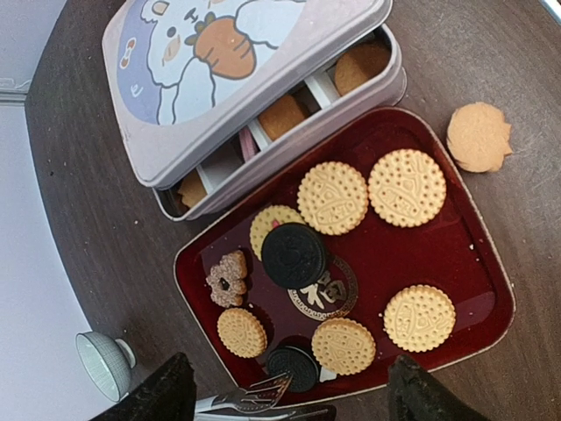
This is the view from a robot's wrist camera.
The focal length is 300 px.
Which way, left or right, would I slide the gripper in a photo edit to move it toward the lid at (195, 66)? Left.
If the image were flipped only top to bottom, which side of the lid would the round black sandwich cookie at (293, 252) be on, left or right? Right.
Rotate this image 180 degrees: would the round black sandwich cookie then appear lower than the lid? No.
